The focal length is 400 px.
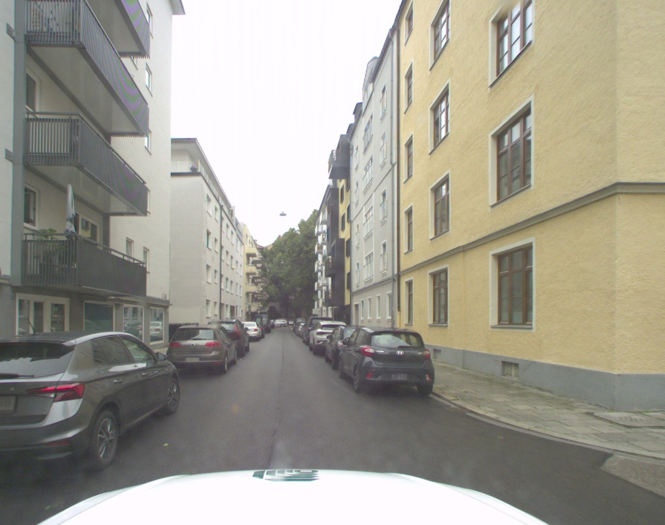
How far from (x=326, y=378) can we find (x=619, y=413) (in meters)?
6.15

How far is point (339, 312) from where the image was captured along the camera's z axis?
134 feet

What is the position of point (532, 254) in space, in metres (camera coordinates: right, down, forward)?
(4.56, -0.11, 10.16)

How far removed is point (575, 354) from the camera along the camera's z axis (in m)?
8.53

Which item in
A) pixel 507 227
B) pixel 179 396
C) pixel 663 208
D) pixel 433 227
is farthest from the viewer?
pixel 433 227

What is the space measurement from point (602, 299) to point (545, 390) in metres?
2.38

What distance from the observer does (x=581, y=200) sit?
28.4 feet

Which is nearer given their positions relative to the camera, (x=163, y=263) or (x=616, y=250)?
(x=616, y=250)

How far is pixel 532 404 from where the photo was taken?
7.77 meters

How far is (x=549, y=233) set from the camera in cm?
965

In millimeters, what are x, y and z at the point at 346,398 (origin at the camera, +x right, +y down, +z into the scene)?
(243, 2773, 8060)

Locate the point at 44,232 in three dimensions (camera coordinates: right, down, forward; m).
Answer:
(-7.18, -0.76, 9.26)

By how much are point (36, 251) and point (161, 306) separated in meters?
11.1

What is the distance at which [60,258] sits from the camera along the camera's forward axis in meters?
9.86

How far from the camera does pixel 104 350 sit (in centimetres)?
427

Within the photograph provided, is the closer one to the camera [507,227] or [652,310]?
[652,310]

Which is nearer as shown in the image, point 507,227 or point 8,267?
point 8,267

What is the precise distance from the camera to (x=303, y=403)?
744 cm

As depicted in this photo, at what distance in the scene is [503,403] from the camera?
7907 mm

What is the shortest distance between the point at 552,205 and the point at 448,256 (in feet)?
17.0

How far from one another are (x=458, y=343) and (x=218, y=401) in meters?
8.87

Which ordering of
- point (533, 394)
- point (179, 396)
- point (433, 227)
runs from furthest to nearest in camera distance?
1. point (433, 227)
2. point (533, 394)
3. point (179, 396)

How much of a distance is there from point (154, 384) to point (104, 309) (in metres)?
9.69
